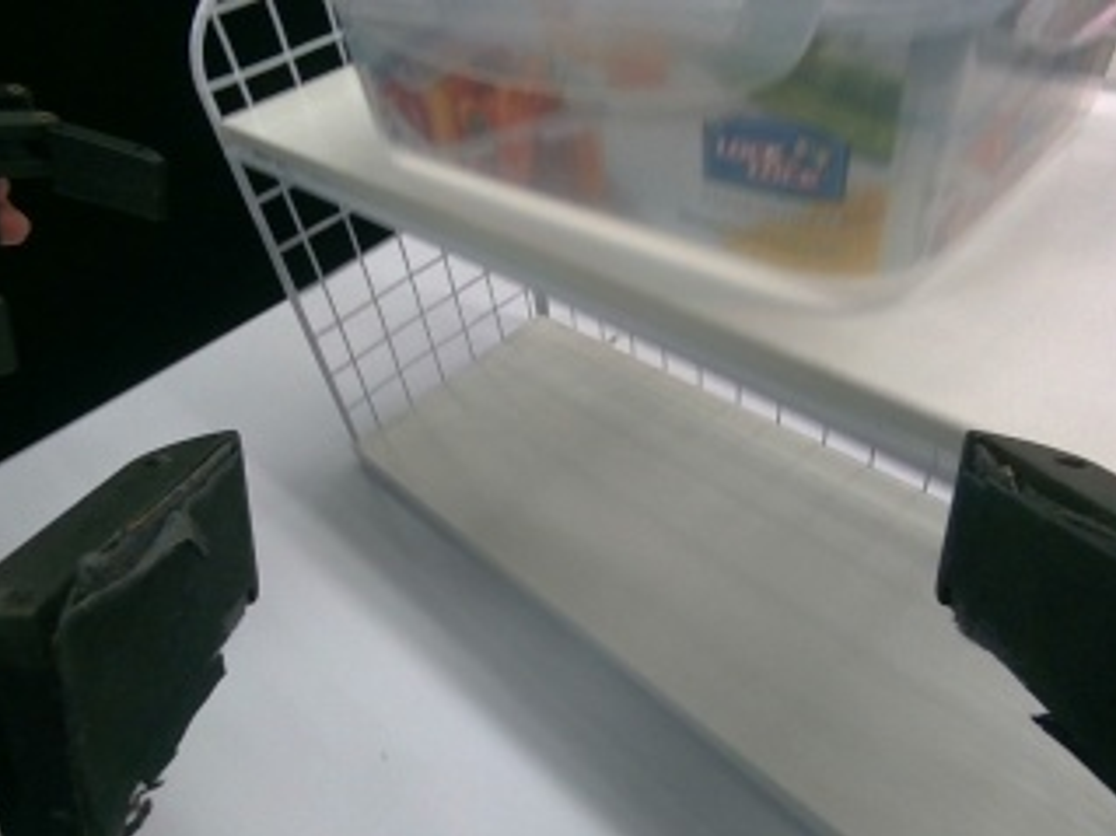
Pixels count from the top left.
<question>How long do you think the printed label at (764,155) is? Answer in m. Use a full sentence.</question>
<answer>Measured end to end, the printed label at (764,155) is approximately 0.028 metres.</answer>
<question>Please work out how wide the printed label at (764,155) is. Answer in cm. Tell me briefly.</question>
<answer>For the printed label at (764,155), the width is 1.2 centimetres.</answer>
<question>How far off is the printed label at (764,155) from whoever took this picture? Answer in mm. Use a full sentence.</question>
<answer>The distance between the lens and the printed label at (764,155) is 145 millimetres.</answer>
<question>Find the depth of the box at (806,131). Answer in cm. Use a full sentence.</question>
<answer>Looking through the camera, the box at (806,131) is about 13.7 centimetres away.</answer>
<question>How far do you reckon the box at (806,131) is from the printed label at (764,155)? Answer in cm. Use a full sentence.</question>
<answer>The real-world distance between the box at (806,131) and the printed label at (764,155) is approximately 1.0 centimetres.</answer>
